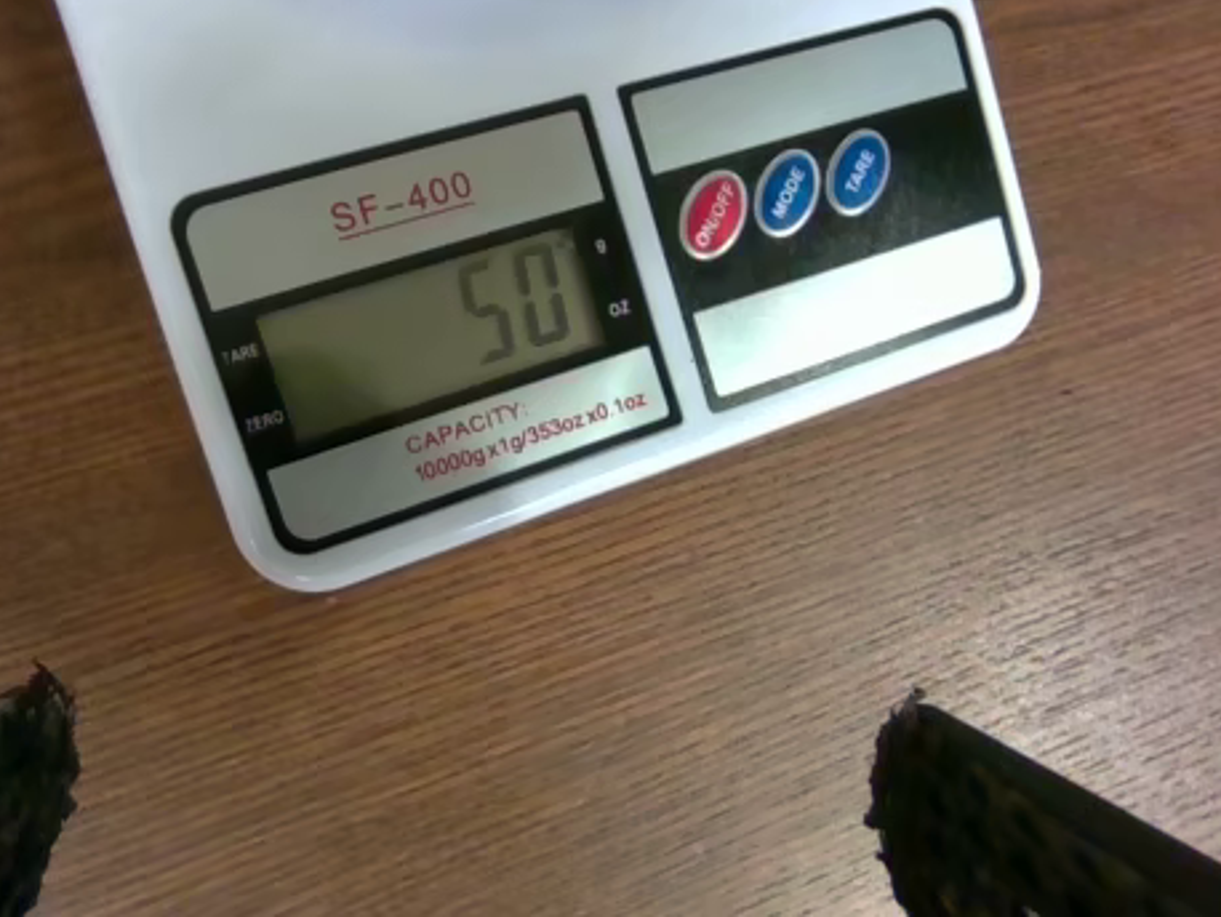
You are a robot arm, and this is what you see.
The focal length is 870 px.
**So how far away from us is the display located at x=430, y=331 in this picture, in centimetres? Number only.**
13.6

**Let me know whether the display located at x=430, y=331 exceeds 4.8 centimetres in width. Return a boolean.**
False

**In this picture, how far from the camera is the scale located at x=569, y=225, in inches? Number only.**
5.5

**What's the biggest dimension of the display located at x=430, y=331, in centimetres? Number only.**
5.2

